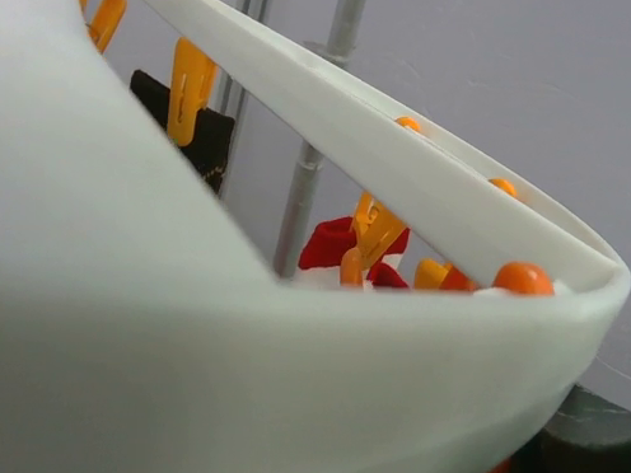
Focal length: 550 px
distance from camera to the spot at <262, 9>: 28.0 in
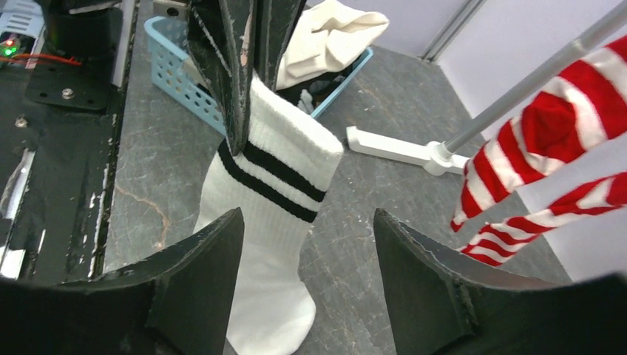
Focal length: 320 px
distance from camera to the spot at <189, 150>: 14.9 in
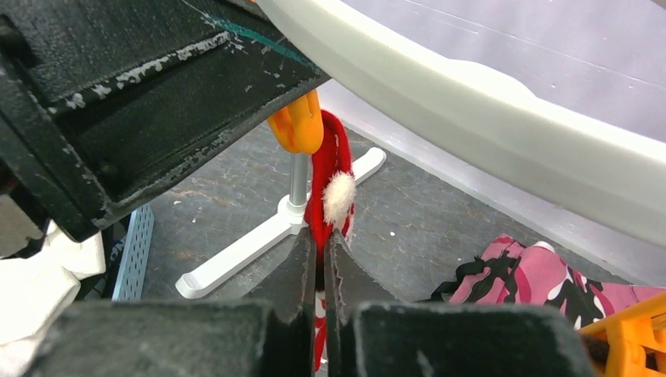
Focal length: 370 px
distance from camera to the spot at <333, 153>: 5.8 in
